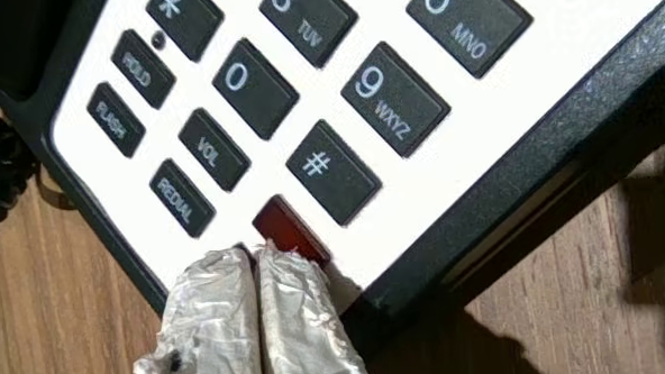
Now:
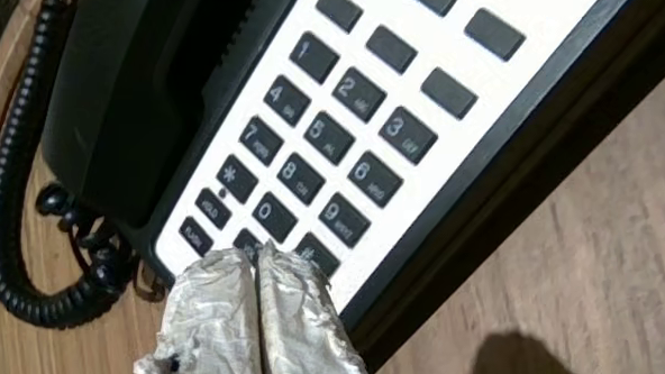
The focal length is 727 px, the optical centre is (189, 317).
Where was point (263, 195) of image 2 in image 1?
[230, 49]
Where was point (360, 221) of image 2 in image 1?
[422, 107]
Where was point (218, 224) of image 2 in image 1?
[153, 98]
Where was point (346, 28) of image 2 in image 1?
out of view
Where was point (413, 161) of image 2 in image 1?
out of view
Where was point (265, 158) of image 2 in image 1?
out of view
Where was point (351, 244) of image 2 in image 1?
[400, 151]
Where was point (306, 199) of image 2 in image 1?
[312, 57]
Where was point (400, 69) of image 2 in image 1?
out of view
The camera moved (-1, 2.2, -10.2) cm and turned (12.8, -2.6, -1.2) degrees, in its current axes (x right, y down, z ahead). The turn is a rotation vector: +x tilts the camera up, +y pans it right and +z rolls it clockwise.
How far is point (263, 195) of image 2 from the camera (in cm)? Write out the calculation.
Same point in image 1: (230, 49)
Lens distortion: small
With the camera's turn undone = (230, 49) rotated by (-12.8, 2.6, 1.2) degrees = (264, 223)
Parallax in y = 223 - 195 = 28 px
Pixels from centre = 223 - 317 = -94 px
Depth = (focal length * move down - pixels from centre * move ahead) / parallax = (727 * 2.2 - (-94) * (-10.2)) / 28 = (1599.4 - 958.8) / 28 = 640.6 / 28 = 22.9 cm
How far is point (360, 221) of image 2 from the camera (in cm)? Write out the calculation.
Same point in image 1: (422, 107)
Lens distortion: small
With the camera's turn undone = (422, 107) rotated by (-12.8, 2.6, 1.2) degrees = (452, 278)
Parallax in x = 452 - 360 = 92 px
Pixels from centre = 452 - 189 = 263 px
Depth = (focal length * move right - pixels from centre * move ahead) / parallax = (727 * (-1) - 263 * (-10.2)) / 92 = (-727 - (-2682.6)) / 92 = 1955.6 / 92 = 21.3 cm
